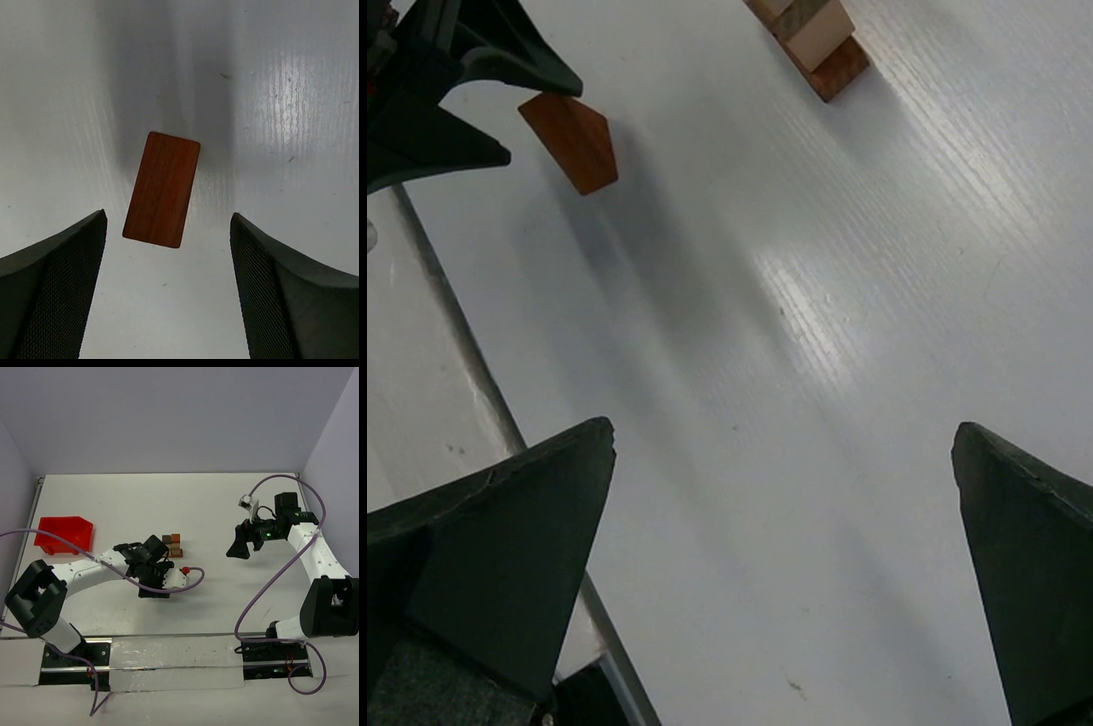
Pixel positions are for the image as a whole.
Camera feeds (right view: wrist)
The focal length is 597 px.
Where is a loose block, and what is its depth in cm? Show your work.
Position in the image: (573, 140)
Edge pixels: (552, 155), (603, 117)
Apparent span = √((603 − 552)² + (155 − 117)²) = 64 px
Real span ≈ 3.8 cm
Distance = focal length × real span / apparent span = 597 × 3.8 / 64 = 35.4 cm
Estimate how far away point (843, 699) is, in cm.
29.7
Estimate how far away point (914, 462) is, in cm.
28.5
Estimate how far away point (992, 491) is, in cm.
11.7
